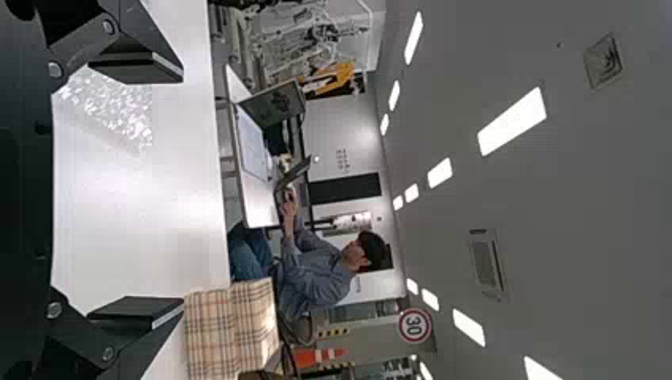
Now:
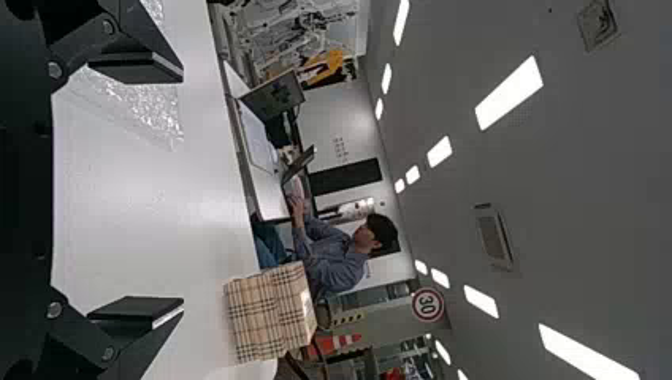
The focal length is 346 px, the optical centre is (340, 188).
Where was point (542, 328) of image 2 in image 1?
[528, 361]
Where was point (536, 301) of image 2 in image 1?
[524, 333]
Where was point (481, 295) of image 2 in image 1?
[468, 320]
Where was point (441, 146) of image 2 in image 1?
[442, 167]
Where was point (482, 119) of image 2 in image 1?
[484, 145]
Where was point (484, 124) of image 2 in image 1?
[485, 149]
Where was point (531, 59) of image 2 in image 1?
[536, 90]
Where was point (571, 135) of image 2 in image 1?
[570, 169]
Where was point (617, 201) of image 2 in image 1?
[611, 240]
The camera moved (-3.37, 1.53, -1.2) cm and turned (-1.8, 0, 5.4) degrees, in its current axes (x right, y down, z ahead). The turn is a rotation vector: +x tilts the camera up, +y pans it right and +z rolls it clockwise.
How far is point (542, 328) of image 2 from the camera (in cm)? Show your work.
In image 1: (528, 361)
Lens distortion: small
Corrected for the turn = (528, 361) rotated by (1.8, 0, -5.4) degrees = (540, 330)
Parallax in x = 540 - 542 = -2 px, too small to triangulate
Estimated depth ~ 342.5 cm
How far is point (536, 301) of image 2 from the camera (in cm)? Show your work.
In image 1: (524, 333)
Lens distortion: small
Corrected for the turn = (524, 333) rotated by (1.8, 0, -5.4) degrees = (534, 303)
Parallax in x = 534 - 536 = -2 px, too small to triangulate
Estimated depth ~ 347.0 cm
